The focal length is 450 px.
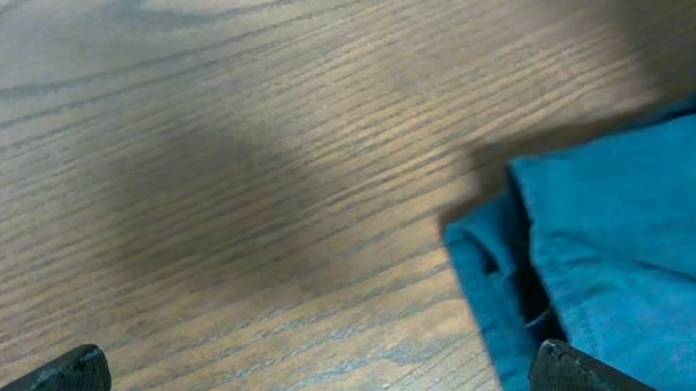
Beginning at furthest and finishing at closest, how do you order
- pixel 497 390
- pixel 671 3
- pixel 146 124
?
1. pixel 671 3
2. pixel 146 124
3. pixel 497 390

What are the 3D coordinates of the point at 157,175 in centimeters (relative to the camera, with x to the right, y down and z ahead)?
(-9.9, -1.0, 22.8)

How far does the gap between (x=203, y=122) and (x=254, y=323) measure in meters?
0.110

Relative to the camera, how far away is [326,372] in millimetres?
207

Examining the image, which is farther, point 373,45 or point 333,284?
point 373,45

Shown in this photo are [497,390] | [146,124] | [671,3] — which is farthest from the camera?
[671,3]

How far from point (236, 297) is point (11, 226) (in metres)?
0.117

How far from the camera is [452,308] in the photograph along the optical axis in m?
0.224

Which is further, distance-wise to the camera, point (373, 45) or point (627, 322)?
point (373, 45)

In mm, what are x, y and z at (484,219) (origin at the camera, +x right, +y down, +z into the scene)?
(70, 13, 236)

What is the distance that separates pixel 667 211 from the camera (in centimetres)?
24.5

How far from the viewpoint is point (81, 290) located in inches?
8.07

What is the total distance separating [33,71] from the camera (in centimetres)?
23.8

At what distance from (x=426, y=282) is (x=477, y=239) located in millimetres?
34

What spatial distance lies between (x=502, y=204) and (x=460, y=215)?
22 millimetres

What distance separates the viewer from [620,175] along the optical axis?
0.243 m

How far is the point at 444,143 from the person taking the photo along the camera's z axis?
253 mm

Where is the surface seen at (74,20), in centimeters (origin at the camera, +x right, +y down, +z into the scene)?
(-15.8, -10.1, 25.1)

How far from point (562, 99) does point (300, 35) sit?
158mm

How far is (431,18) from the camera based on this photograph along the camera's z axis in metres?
0.281

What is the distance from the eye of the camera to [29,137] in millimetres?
226

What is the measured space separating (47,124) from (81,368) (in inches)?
7.77
